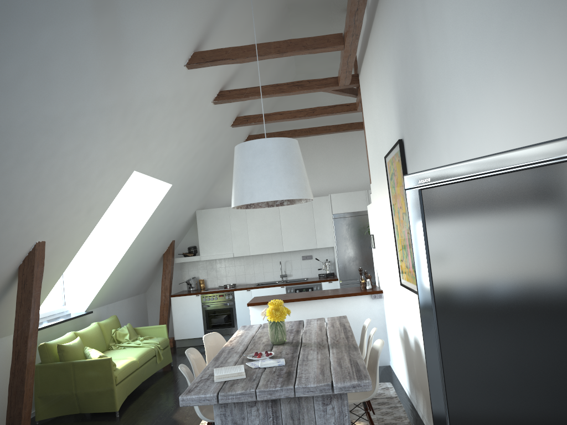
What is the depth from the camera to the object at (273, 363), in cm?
345.3
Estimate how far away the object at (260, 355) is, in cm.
366.6
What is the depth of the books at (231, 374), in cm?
326.2
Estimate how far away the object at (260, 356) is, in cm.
365.6
